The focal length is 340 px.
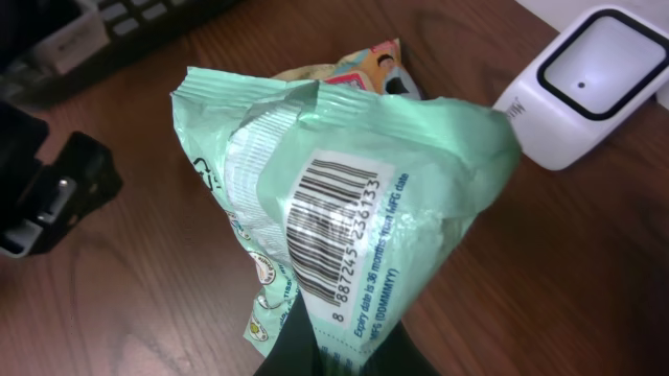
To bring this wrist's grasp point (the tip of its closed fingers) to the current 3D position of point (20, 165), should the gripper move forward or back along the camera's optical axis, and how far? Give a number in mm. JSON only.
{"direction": "forward", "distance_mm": 67}

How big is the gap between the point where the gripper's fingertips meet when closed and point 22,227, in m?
0.170

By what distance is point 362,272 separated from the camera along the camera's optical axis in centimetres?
6.2

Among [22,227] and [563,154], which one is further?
[563,154]

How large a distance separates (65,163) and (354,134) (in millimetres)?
176

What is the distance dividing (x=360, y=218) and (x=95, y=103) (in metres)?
0.475

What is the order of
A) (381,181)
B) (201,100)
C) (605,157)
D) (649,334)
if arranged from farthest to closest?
(605,157), (649,334), (201,100), (381,181)

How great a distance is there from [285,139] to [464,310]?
29.2 centimetres

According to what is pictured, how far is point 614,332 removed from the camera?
0.290 m

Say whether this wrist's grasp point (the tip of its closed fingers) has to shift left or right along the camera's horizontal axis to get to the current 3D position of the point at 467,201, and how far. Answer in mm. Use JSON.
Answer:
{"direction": "right", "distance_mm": 26}

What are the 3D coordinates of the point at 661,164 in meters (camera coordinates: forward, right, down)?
(0.334, 0.327, -0.022)

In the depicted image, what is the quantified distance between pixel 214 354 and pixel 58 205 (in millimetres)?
204

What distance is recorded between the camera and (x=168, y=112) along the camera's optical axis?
402mm

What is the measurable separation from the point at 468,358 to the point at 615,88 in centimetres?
26.8

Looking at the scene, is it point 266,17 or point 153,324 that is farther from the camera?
point 266,17

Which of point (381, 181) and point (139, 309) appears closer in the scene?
point (381, 181)

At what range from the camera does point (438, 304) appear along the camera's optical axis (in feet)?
1.013

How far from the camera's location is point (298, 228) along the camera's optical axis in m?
0.066

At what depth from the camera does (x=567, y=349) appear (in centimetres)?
28.8

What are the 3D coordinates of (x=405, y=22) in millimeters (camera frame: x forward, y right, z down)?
(419, 91, -204)

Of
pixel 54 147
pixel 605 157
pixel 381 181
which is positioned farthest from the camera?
pixel 54 147

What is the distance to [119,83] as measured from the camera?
42.3 centimetres

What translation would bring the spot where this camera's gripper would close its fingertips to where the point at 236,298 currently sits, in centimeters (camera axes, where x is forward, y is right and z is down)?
(23.2, -9.1, 7.3)

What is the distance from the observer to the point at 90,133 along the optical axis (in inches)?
15.85

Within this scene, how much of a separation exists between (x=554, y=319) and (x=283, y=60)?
0.392 metres

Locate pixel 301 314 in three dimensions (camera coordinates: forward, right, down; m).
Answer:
(0.075, -0.007, 0.028)

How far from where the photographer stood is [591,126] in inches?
11.20
